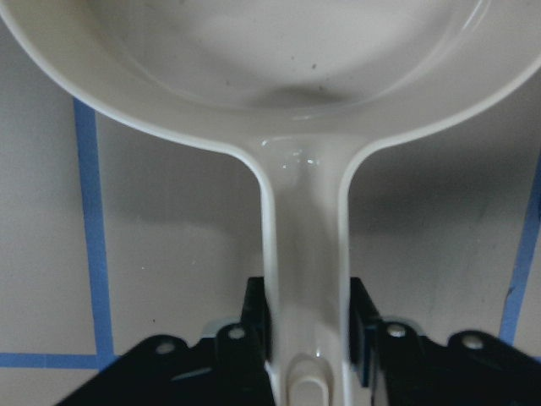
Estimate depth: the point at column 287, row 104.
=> 7.6 in
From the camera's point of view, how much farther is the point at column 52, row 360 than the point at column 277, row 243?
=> 2.7 in
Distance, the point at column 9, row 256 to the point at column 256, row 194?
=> 5.4 in
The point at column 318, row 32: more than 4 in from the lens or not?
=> Yes
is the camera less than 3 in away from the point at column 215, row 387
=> No
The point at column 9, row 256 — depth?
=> 8.3 in
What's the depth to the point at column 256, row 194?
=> 8.2 in
